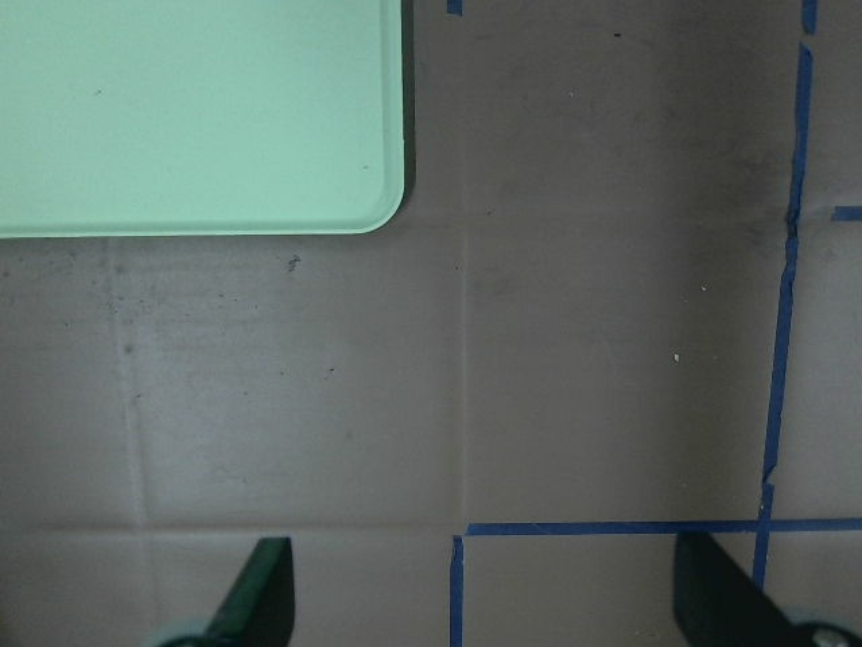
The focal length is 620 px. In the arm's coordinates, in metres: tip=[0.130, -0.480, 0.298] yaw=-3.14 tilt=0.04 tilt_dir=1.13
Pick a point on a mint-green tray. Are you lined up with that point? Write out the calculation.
Mint-green tray: at (156, 115)
Spot straight below the gripper: (458, 351)
Gap right in the picture ≈ -0.204 m
Gap up in the picture ≈ 0.169 m
Picture right, in the arm's axes = (cos(yaw), sin(yaw)) = (cos(-3.14), sin(-3.14)) = (-1.000, -0.002)
Picture up, in the arm's axes = (-sin(yaw), cos(yaw)) = (0.002, -1.000)
Move = gap right × picture right + gap up × picture up = -0.204 × (-1.000, -0.002) + 0.169 × (0.002, -1.000) = (0.204, -0.169) m
Goal = tip + move = (0.130, -0.480) + (0.204, -0.169) = (0.334, -0.649) m
Length of the move = √(0.204² + (-0.169)²) = 0.265 m
Lined up (within 0.02 m)? 0.265 ≥ 0.02, so no
